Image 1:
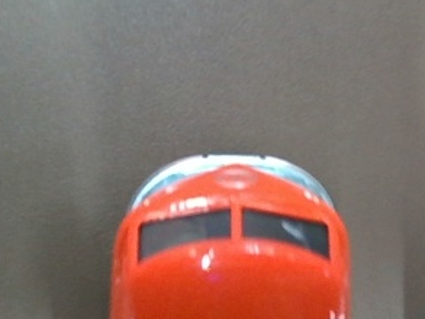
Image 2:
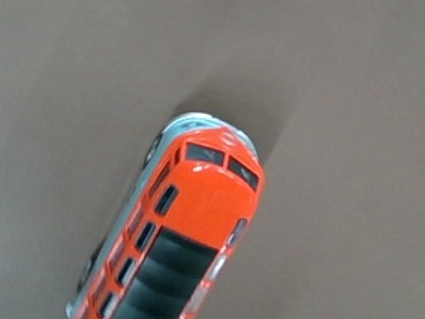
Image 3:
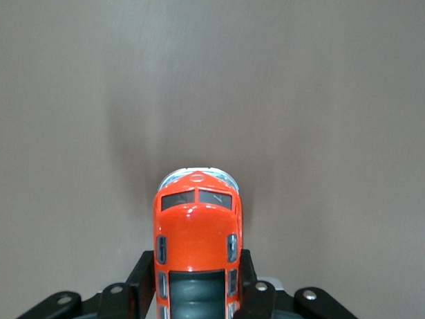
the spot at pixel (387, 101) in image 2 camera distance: 295 mm
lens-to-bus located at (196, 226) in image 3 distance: 120 mm
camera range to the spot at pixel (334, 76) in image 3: 174 mm
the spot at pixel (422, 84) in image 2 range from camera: 295 mm
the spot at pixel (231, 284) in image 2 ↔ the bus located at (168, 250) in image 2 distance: 82 mm
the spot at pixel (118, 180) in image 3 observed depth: 173 mm
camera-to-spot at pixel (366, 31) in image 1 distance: 144 mm
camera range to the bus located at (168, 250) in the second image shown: 244 mm
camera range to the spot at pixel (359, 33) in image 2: 282 mm
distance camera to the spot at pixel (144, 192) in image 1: 142 mm
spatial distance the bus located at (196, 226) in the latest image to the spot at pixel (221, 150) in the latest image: 66 mm
